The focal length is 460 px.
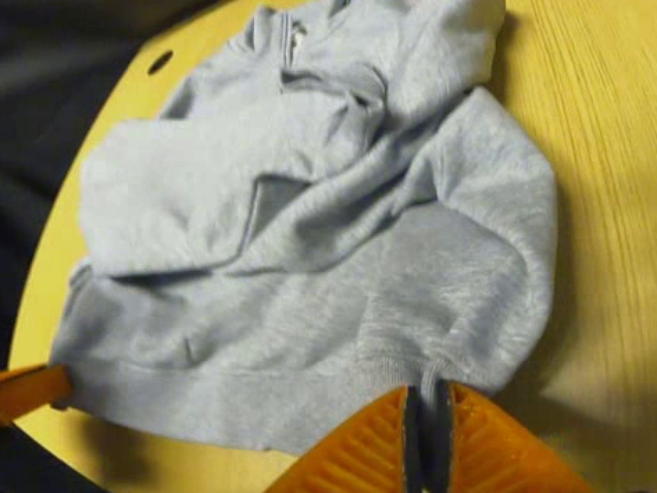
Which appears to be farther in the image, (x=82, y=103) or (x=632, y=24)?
(x=82, y=103)

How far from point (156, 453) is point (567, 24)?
48.9 cm

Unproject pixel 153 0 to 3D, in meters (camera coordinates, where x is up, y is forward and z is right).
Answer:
(0.401, 0.542, -0.288)

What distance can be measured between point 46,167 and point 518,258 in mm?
918

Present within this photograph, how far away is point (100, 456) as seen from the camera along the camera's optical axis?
32.3 cm

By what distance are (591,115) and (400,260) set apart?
0.161 metres

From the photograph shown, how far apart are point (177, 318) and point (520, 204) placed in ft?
0.786

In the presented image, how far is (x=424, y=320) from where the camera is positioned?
18.3 cm

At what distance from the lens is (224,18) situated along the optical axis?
22.24 inches

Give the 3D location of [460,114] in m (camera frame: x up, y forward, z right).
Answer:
(0.082, 0.226, 0.071)

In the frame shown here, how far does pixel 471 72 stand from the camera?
23.0 centimetres

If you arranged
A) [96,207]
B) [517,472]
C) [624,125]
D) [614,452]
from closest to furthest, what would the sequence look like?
[517,472]
[614,452]
[624,125]
[96,207]

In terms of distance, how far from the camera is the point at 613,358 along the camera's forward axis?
175mm

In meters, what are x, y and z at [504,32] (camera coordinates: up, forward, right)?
(0.191, 0.293, 0.133)

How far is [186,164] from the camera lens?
0.349 meters

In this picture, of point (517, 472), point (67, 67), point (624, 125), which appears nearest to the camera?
point (517, 472)

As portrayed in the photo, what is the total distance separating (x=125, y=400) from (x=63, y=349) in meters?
0.081

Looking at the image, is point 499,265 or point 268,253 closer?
point 499,265

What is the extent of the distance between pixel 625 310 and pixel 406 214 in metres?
0.129

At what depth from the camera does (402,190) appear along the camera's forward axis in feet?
0.788

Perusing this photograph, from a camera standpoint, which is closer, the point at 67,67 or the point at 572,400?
the point at 572,400

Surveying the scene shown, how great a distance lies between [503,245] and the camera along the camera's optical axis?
19.1 cm

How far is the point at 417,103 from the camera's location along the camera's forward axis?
0.234 meters
